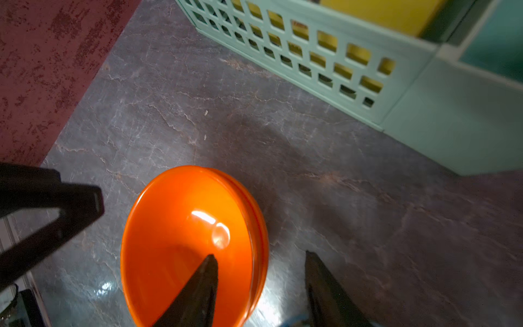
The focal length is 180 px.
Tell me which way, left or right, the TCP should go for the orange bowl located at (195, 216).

left

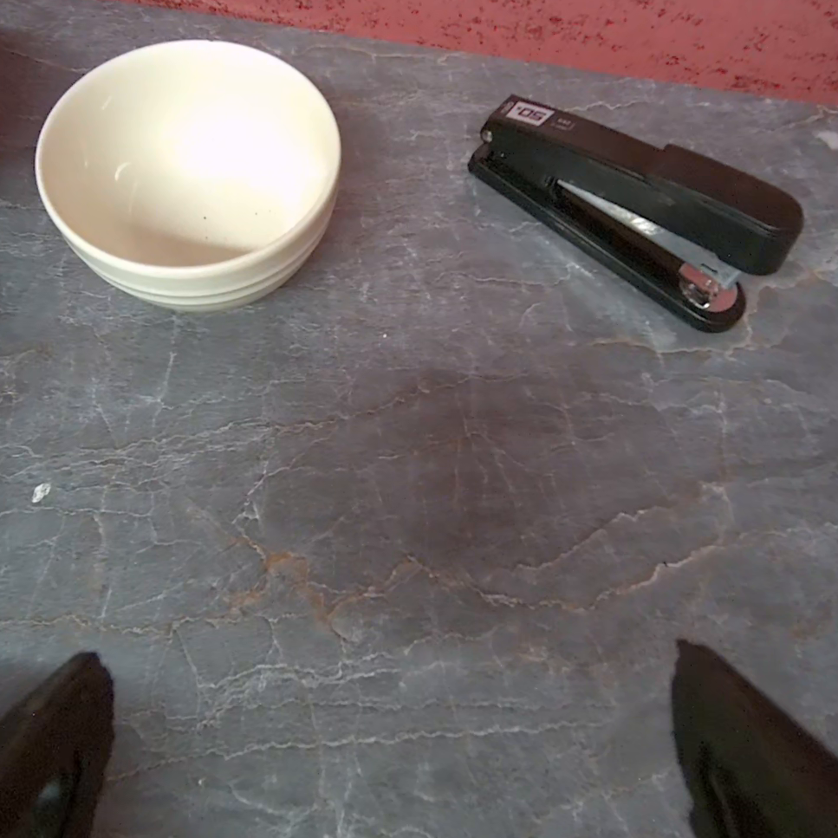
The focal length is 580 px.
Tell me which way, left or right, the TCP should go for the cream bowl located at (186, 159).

left

